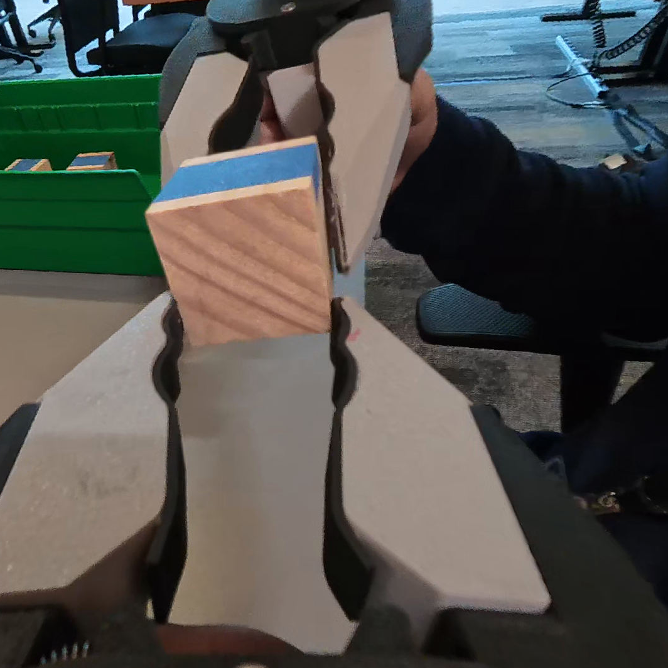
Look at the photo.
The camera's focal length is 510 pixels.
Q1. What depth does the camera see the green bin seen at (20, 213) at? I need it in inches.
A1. Around 14.7 in.

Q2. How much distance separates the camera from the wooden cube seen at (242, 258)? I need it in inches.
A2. Around 4.7 in.

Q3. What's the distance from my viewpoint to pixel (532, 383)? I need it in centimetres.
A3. Around 137.2 cm.

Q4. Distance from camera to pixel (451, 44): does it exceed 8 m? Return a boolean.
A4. False

